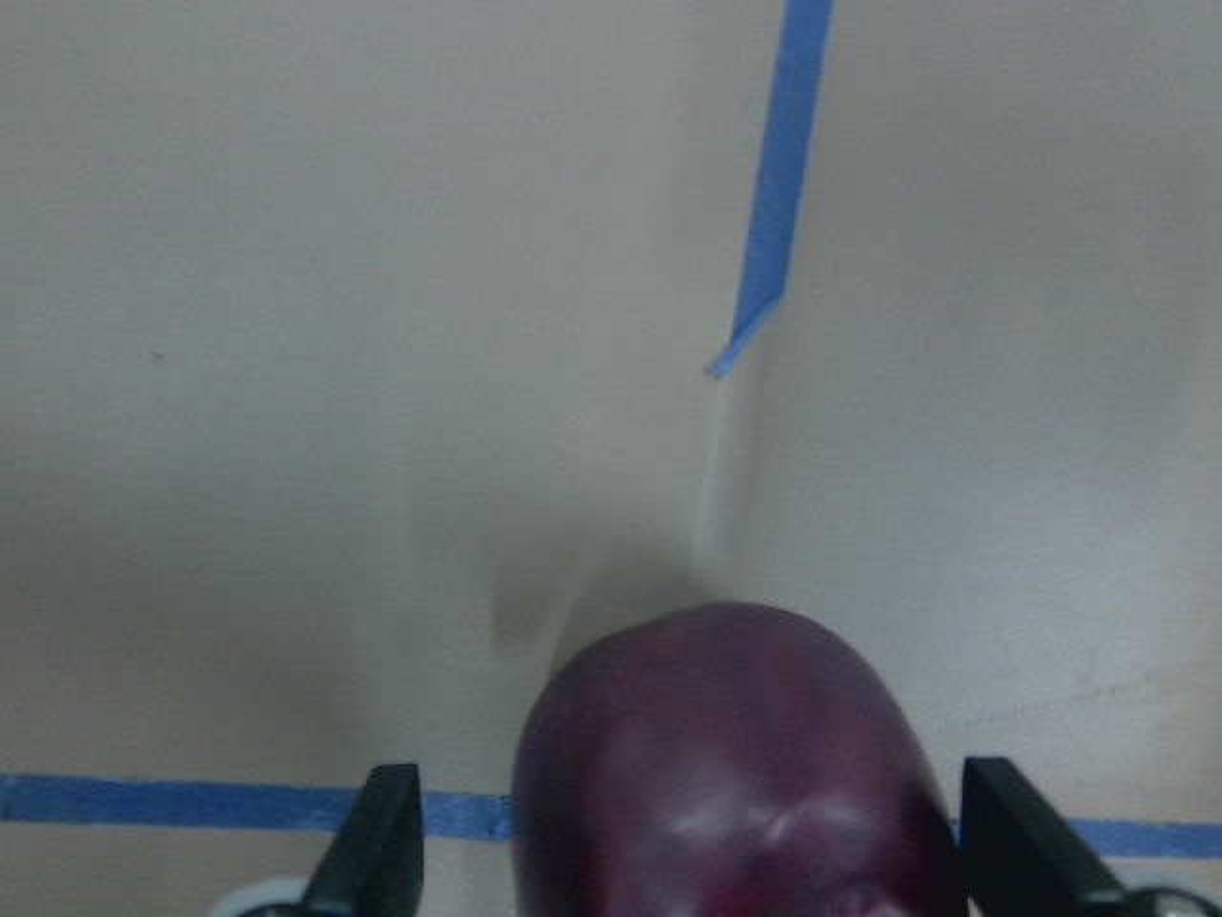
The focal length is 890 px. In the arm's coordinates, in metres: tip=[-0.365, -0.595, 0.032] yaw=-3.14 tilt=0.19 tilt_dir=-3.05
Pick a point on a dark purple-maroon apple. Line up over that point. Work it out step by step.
Dark purple-maroon apple: pixel (736, 767)
Spot straight below the gripper: (684, 779)
Error right in the picture ≈ 0.003 m
Error up in the picture ≈ 0.011 m
Picture right, in the arm's axes = (cos(yaw), sin(yaw)) = (cos(-3.14), sin(-3.14)) = (-1.000, -0.002)
Picture up, in the arm's axes = (-sin(yaw), cos(yaw)) = (0.002, -1.000)
Move = error right × picture right + error up × picture up = 0.003 × (-1.000, -0.002) + 0.011 × (0.002, -1.000) = (-0.003, -0.011) m
Goal = tip + move = (-0.365, -0.595) + (-0.003, -0.011) = (-0.368, -0.606) m
Distance to move = √((-0.003)² + (-0.011)²) = 0.011 m
Lined up before moving (within 0.02 m)? 0.011 < 0.02, so yes
